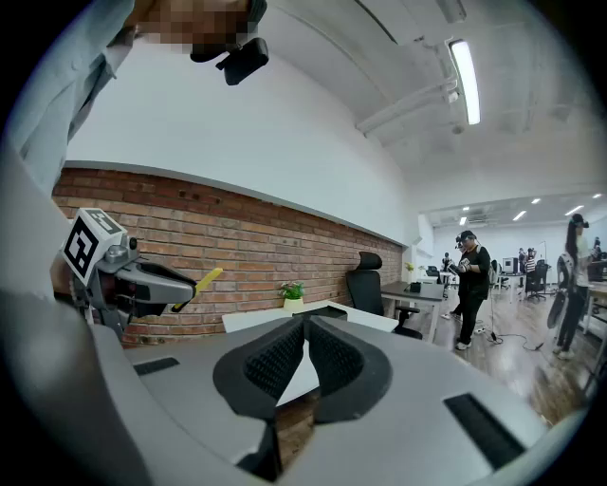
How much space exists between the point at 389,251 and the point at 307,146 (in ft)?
6.512

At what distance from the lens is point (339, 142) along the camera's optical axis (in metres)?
1.243

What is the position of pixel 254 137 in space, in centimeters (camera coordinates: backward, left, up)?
(-71.8, 31.0, 65.0)

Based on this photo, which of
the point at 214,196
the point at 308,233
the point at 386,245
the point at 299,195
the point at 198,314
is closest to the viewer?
the point at 198,314

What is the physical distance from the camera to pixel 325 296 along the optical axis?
3.936ft

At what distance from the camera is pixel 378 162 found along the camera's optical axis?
184.7cm

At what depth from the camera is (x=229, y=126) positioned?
619 millimetres

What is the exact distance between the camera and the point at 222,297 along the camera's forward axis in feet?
2.344

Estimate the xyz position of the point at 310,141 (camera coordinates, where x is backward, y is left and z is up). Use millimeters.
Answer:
(-1002, -34, 824)

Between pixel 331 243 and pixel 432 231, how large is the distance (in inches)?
205.80

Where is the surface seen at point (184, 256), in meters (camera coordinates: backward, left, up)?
(-0.611, 0.626, -0.058)

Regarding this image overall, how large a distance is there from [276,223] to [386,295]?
1480mm

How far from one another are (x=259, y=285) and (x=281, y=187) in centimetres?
61.3

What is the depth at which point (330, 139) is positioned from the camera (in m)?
1.163

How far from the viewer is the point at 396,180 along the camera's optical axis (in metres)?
2.339

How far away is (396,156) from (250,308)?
3.485m

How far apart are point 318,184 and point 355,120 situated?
1516 mm

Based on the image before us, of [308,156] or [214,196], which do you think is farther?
[308,156]

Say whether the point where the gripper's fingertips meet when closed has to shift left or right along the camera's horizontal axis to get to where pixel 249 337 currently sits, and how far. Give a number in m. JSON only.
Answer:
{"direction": "left", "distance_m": 0.026}

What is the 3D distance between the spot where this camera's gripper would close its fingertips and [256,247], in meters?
0.813

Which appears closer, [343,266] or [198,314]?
[198,314]

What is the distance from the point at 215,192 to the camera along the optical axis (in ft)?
2.358

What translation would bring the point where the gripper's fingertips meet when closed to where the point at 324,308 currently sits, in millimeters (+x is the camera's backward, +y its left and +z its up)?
(-650, -110, -299)

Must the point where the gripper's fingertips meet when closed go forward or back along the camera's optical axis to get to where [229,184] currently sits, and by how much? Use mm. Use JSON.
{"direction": "forward", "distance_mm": 548}

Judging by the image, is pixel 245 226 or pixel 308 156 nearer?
pixel 245 226

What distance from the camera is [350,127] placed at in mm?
1444

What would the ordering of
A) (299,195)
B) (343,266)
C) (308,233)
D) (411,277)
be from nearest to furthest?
(299,195), (308,233), (343,266), (411,277)
